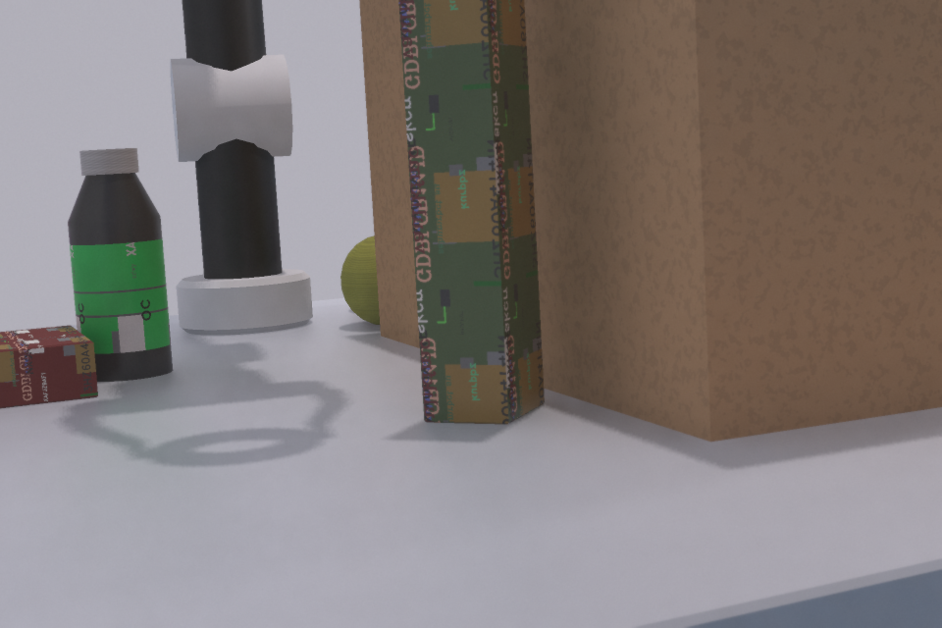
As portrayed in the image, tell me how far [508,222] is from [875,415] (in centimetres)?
16.3

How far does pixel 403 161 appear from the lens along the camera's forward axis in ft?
2.63

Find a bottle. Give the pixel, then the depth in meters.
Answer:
(119, 269), 0.742 meters

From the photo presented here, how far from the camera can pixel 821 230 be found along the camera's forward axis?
0.53 m

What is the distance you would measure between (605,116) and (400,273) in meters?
0.28

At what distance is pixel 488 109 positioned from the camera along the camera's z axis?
1.836 ft

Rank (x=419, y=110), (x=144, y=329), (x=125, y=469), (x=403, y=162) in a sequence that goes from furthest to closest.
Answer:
1. (x=403, y=162)
2. (x=144, y=329)
3. (x=419, y=110)
4. (x=125, y=469)

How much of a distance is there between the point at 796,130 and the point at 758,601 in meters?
0.23

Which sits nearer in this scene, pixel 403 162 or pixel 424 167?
pixel 424 167

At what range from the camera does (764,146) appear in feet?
1.70

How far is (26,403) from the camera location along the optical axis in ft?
2.25

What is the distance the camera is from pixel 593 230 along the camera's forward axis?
1.946 feet

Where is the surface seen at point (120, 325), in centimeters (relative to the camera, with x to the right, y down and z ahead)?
(-18.4, 0.6, 74.5)

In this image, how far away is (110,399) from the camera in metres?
0.69

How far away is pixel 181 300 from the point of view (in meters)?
0.93

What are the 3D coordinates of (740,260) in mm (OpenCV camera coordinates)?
(99, -20, 520)

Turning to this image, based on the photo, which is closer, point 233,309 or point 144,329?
point 144,329

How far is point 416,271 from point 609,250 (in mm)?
80
